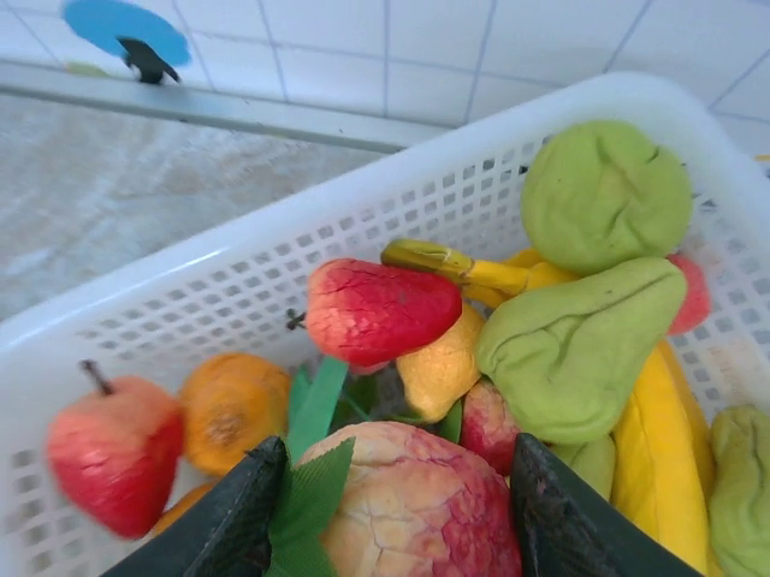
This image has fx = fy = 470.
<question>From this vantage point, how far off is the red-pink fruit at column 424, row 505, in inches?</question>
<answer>3.1 inches.</answer>
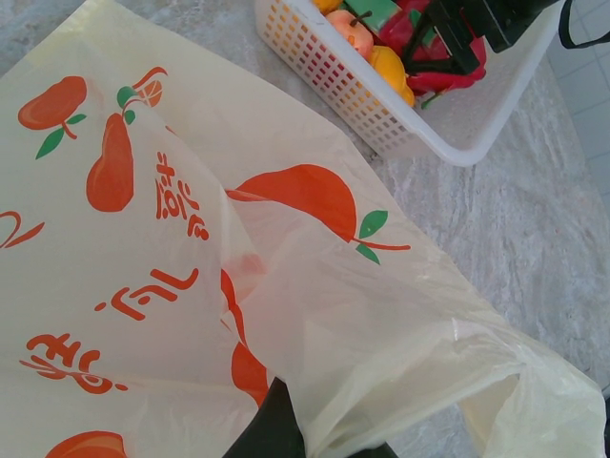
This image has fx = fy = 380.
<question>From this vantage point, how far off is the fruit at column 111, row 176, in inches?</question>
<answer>10.4 inches.</answer>
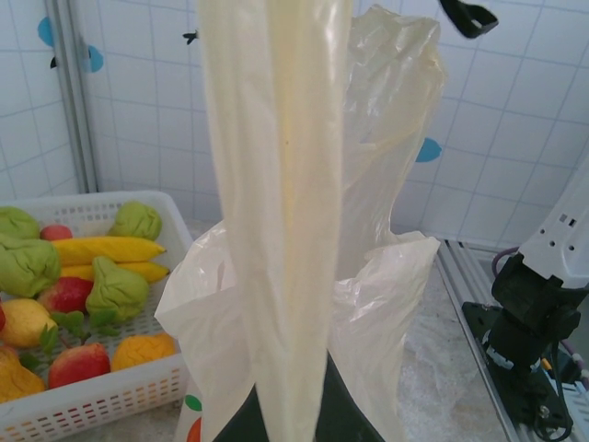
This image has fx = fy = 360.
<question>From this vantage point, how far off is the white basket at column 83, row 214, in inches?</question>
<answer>20.8 inches.</answer>
